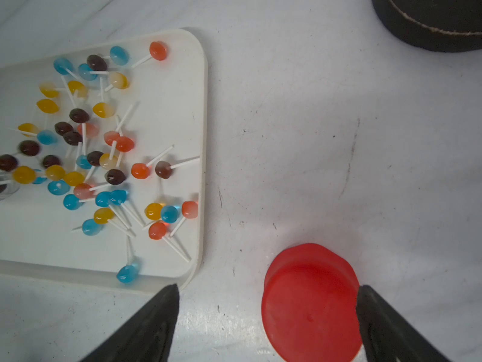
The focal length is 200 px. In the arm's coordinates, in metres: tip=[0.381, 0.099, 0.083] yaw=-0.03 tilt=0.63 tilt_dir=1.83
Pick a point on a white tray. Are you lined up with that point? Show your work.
White tray: pixel (32, 246)
Where the gripper would land if it went straight down: (279, 273)
Gap right in the image ≈ -0.273 m
Gap up in the image ≈ -0.001 m
Image right, in the arm's axes = (cos(yaw), sin(yaw)) = (cos(-0.03), sin(-0.03)) = (1.000, -0.030)
Image up, in the arm's axes = (-sin(yaw), cos(yaw)) = (0.030, 1.000)
Move = gap right · image right + gap up · image up = -0.273 · (1.000, -0.030) + (-0.001) · (0.030, 1.000) = (-0.273, 0.007) m
Goal = tip + move = (0.381, 0.099) + (-0.273, 0.007) = (0.108, 0.106) m
Distance to move = √((-0.273)² + 0.007²) = 0.273 m
Lined up (within 0.02 m)? 0.273 ≥ 0.02, so no
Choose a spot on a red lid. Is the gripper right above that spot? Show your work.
Red lid: pixel (312, 284)
Where the gripper would land if it went straight down: (279, 273)
Gap right in the image ≈ 0.020 m
Gap up in the image ≈ -0.004 m
Image right, in the arm's axes = (cos(yaw), sin(yaw)) = (cos(-0.03), sin(-0.03)) = (1.000, -0.030)
Image up, in the arm's axes = (-sin(yaw), cos(yaw)) = (0.030, 1.000)
Move = gap right · image right + gap up · image up = 0.020 · (1.000, -0.030) + (-0.004) · (0.030, 1.000) = (0.020, -0.005) m
Goal = tip + move = (0.381, 0.099) + (0.020, -0.005) = (0.401, 0.094) m
Distance to move = √(0.020² + (-0.005)²) = 0.021 m
Lined up (within 0.02 m)? 0.021 ≥ 0.02, so no
